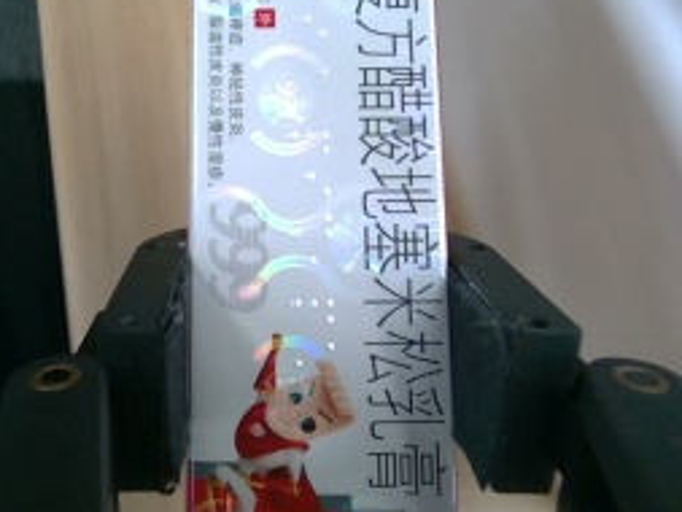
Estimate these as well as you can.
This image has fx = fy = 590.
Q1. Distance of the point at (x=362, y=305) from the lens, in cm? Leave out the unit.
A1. 9.4

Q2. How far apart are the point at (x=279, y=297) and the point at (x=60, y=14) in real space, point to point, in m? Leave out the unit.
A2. 0.237

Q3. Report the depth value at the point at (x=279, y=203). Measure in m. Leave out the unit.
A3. 0.095

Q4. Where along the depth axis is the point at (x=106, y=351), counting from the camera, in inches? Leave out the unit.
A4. 2.8

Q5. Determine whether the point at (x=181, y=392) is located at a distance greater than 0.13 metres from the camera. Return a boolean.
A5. False

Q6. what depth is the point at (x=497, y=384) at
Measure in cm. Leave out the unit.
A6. 8.1

